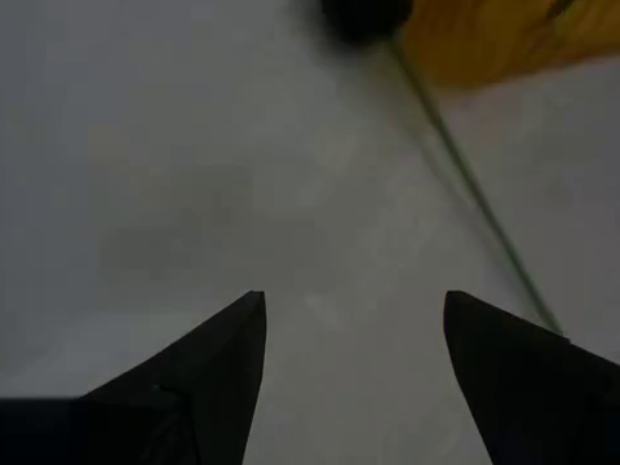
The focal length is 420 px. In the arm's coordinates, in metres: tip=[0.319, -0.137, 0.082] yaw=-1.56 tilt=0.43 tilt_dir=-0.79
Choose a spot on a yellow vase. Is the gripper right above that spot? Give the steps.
Yellow vase: pixel (477, 40)
Where the gripper would land: (284, 271)
Gap right in the picture ≈ 0.055 m
Gap up in the picture ≈ 0.084 m
Picture right, in the arm's axes = (cos(yaw), sin(yaw)) = (cos(-1.56), sin(-1.56)) = (0.011, -1.000)
Picture up, in the arm's axes = (-sin(yaw), cos(yaw)) = (1.000, 0.011)
Move = gap right × picture right + gap up × picture up = 0.055 × (0.011, -1.000) + 0.084 × (1.000, 0.011) = (0.085, -0.054) m
Goal = tip + move = (0.319, -0.137) + (0.085, -0.054) = (0.404, -0.191) m
Distance to move = √(0.085² + (-0.054)²) = 0.101 m
Lined up (within 0.02 m)? 0.101 ≥ 0.02, so no
